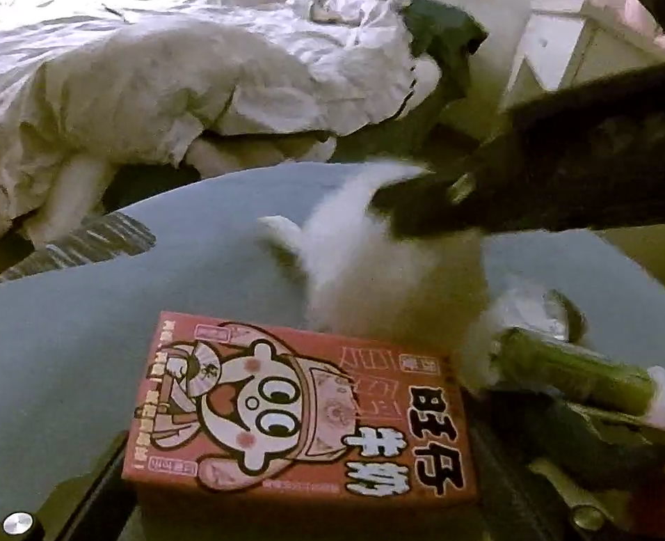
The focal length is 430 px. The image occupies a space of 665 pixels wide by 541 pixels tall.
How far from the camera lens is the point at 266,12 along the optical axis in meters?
1.188

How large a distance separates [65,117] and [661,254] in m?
0.880

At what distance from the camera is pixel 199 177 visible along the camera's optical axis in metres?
0.385

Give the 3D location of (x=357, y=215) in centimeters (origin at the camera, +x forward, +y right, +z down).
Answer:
(13.9, 0.8, -1.8)

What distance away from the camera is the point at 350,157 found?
658 mm

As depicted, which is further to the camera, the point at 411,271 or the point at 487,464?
the point at 411,271

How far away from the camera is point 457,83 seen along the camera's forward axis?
1.395 m

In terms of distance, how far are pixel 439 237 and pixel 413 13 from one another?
1.452 m

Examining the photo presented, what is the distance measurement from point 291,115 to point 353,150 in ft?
0.805

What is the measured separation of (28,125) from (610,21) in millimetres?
742

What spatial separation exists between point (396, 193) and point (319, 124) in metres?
0.366

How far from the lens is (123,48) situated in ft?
1.103

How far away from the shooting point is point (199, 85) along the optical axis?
0.370 m

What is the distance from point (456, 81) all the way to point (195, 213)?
1.455 m

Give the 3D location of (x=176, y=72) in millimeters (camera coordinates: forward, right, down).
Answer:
(358, -144, -193)

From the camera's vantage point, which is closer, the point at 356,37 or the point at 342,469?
the point at 342,469

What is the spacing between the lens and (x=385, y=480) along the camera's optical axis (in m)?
0.092

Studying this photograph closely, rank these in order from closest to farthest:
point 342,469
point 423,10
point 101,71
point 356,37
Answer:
1. point 342,469
2. point 101,71
3. point 356,37
4. point 423,10

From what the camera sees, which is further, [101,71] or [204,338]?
[101,71]

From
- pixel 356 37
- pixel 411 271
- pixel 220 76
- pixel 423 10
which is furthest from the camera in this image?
pixel 423 10

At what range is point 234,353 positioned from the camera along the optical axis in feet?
0.359

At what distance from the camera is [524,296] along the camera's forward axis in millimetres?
213

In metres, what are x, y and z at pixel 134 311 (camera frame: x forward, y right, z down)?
(0.143, -0.072, 0.014)
